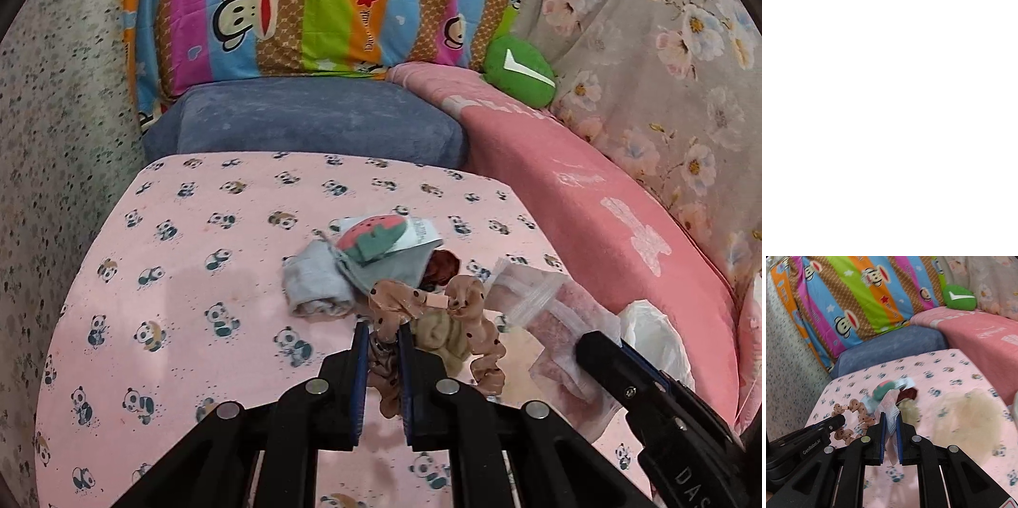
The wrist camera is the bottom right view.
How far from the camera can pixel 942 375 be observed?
0.358 metres

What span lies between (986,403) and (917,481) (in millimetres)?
237

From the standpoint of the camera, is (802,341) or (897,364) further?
(802,341)

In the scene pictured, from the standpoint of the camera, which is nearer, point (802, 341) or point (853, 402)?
point (853, 402)

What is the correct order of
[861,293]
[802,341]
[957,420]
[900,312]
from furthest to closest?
1. [900,312]
2. [861,293]
3. [802,341]
4. [957,420]

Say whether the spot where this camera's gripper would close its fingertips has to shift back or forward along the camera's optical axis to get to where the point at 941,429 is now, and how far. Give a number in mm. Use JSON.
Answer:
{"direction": "forward", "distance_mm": 100}

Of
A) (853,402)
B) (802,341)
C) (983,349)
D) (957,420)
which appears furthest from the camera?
(802,341)

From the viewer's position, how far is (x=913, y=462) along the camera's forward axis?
63 millimetres

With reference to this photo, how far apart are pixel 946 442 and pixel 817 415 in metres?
0.455

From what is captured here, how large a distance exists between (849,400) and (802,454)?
0.359 metres

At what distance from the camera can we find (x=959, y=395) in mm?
279

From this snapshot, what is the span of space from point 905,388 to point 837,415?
20.8 cm

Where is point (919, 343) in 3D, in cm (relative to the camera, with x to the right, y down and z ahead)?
(16.4, -23.3, 68.9)

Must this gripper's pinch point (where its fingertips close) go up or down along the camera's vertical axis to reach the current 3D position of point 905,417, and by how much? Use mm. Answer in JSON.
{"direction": "down", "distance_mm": 26}

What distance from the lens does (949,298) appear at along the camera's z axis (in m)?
0.880

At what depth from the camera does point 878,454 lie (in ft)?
0.214

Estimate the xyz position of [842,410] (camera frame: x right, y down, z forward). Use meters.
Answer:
(-0.077, 0.043, 0.171)

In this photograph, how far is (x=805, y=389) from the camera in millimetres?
662

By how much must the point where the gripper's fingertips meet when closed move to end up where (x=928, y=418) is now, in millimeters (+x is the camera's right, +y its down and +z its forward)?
(85, 43, 133)

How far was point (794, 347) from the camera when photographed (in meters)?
0.584

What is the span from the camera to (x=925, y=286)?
813 mm

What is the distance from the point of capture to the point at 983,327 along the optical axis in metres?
0.468

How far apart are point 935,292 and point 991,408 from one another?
1.167m

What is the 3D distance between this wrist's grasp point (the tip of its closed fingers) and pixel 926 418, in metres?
0.164

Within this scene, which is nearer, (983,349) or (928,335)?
(983,349)

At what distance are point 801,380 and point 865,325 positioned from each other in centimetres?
63.3

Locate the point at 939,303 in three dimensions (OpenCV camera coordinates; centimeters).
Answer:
(47.6, -79.1, 95.8)
